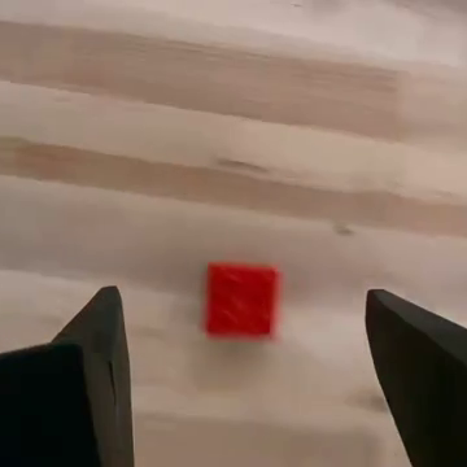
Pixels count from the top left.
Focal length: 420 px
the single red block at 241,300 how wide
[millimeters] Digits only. 32
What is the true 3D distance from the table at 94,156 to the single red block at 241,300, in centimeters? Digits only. 10.0
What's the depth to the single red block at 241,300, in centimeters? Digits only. 18.7
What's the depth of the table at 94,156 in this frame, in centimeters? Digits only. 20.3
